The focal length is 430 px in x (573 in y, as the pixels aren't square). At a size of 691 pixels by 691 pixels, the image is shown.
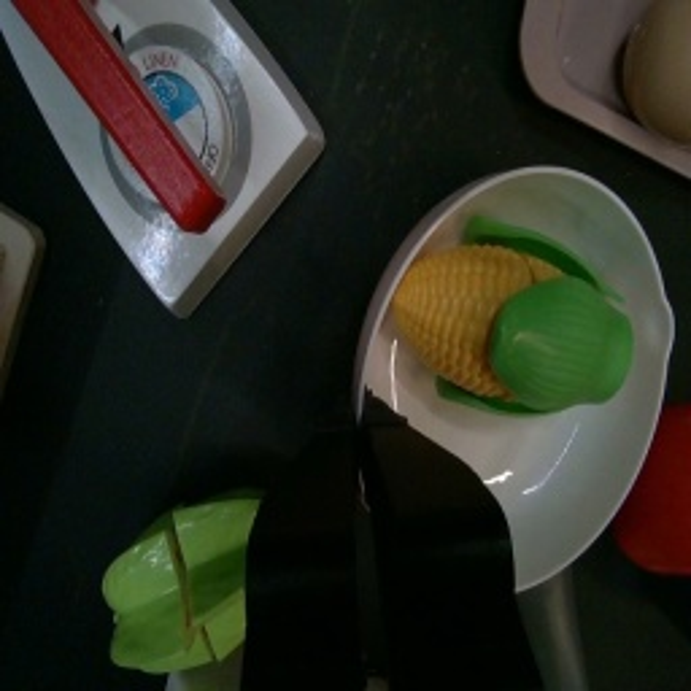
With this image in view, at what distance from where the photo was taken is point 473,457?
17.8cm

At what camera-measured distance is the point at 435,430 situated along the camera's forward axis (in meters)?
0.174

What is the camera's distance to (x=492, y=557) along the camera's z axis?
0.073 metres

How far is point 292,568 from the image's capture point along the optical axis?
0.231ft
